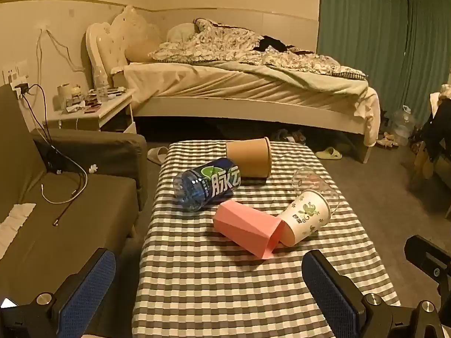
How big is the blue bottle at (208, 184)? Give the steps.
Real span ≈ 12.2 cm
Edges: (175, 196), (239, 173)
Apparent span = √((239 - 175)² + (196 - 173)²) = 68 px
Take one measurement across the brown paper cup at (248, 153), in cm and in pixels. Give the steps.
Real span ≈ 7.5 cm
Edges: (247, 140), (251, 177)
Apparent span = √((251 - 247)² + (177 - 140)²) = 37 px
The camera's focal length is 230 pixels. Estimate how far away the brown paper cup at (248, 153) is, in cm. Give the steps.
Distance = focal length × real span / apparent span = 230 × 7.5 / 37 = 46.6 cm
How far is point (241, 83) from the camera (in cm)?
132.5
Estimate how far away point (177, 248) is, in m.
0.336
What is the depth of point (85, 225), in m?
0.627
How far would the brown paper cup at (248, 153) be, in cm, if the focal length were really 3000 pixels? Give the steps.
Distance = focal length × real span / apparent span = 3000 × 7.5 / 37 = 608.1 cm
